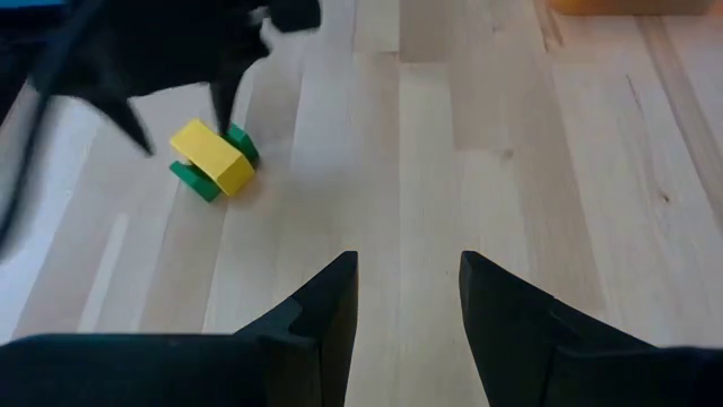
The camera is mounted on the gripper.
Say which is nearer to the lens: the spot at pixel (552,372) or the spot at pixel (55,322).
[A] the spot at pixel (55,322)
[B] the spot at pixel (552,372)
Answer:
B
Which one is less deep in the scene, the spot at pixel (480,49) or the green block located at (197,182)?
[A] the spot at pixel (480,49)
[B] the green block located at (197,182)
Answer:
B
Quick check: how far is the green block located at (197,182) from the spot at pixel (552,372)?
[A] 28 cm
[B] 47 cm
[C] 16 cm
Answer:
A
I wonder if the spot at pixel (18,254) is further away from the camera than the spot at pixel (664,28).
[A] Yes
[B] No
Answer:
B
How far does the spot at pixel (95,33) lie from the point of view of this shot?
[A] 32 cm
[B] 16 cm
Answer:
B
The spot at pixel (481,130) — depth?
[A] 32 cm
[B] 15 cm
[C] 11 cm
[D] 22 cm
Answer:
A
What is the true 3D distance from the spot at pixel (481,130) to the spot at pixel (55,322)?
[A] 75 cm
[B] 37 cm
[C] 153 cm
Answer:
B
